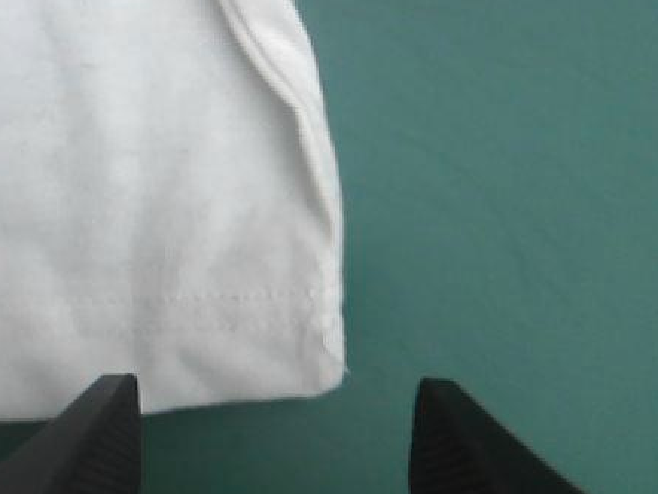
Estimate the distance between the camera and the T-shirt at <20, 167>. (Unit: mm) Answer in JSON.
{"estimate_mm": 133}

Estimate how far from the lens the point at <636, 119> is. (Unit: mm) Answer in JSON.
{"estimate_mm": 167}

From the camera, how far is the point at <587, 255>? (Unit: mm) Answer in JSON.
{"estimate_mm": 168}

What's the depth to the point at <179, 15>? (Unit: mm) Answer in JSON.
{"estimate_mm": 136}

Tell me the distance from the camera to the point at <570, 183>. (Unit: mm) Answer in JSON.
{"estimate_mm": 165}

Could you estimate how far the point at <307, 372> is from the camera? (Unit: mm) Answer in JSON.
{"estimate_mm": 150}

